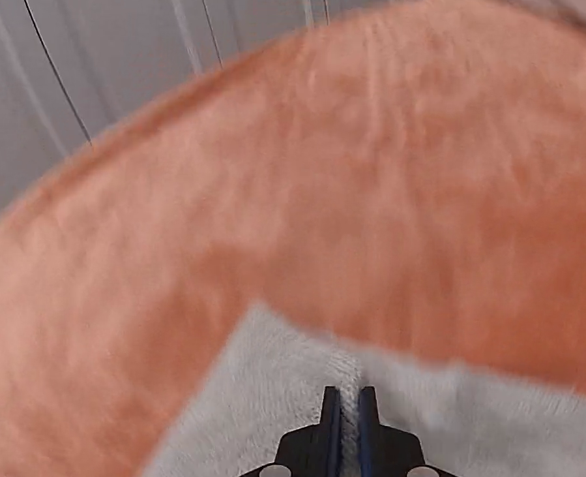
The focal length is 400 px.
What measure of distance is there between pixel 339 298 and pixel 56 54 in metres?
0.88

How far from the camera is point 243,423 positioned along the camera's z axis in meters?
0.13

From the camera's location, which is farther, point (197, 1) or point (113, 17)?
point (197, 1)

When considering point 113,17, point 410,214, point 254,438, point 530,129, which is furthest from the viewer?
point 113,17

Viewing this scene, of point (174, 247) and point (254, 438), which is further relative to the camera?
point (174, 247)

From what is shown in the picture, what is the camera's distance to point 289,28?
3.681 feet

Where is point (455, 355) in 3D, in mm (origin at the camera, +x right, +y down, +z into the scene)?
(66, 47, 151)

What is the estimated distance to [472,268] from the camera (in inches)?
7.06

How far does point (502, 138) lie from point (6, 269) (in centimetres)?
36.6

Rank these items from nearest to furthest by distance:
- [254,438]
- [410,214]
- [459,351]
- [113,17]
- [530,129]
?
[254,438], [459,351], [410,214], [530,129], [113,17]

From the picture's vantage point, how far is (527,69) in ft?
1.09

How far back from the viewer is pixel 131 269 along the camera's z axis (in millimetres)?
216

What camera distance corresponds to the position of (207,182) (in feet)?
0.84

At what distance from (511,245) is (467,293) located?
0.137 feet

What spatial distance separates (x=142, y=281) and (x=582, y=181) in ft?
0.90

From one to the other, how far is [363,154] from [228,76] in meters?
0.20

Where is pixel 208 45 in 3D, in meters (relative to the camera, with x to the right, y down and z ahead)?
(-0.238, -0.522, 0.988)

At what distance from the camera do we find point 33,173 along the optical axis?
2.664 ft

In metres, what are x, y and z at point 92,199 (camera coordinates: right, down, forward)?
(-0.149, -0.033, 0.272)

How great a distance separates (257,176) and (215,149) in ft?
0.17

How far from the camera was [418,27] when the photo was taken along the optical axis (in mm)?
427

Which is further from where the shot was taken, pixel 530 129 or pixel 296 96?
pixel 296 96

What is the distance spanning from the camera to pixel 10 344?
0.20 meters
